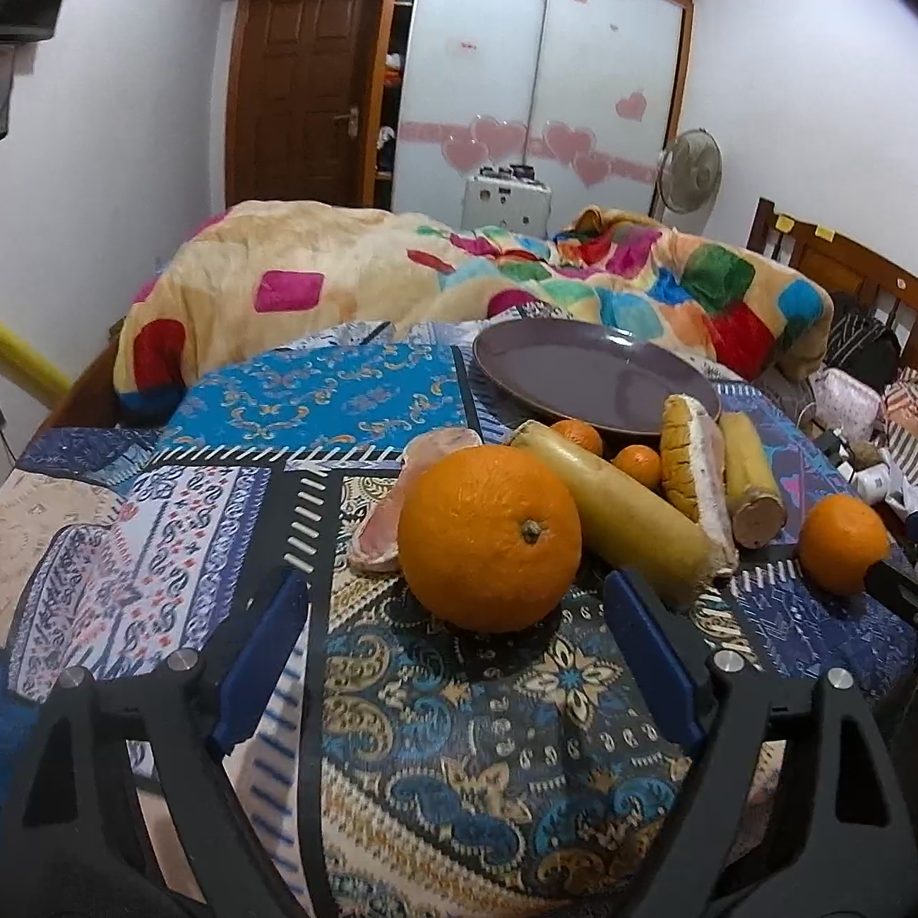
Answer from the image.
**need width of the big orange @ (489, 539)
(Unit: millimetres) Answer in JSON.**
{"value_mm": 63}

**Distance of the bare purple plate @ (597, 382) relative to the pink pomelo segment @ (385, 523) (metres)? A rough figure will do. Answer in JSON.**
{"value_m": 0.22}

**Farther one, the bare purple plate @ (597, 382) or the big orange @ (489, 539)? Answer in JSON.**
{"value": "bare purple plate"}

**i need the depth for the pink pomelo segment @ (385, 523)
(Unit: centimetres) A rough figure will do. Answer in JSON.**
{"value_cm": 18}

